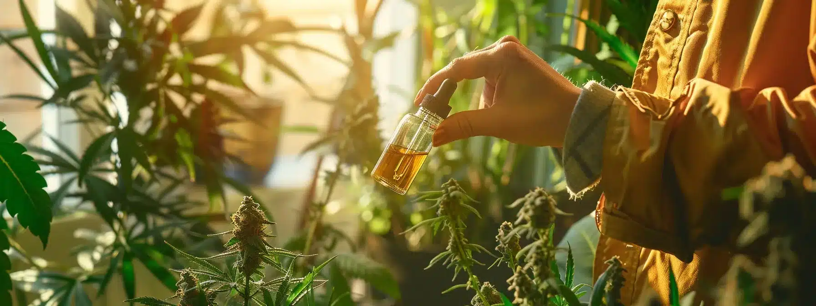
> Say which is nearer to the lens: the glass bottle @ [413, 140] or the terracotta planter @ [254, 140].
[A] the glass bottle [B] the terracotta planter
A
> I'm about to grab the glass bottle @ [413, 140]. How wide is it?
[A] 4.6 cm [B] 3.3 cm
B
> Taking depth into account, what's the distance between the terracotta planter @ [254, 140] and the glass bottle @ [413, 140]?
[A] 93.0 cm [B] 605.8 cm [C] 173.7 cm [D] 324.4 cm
A
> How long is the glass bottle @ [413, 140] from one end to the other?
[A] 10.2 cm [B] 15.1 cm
A
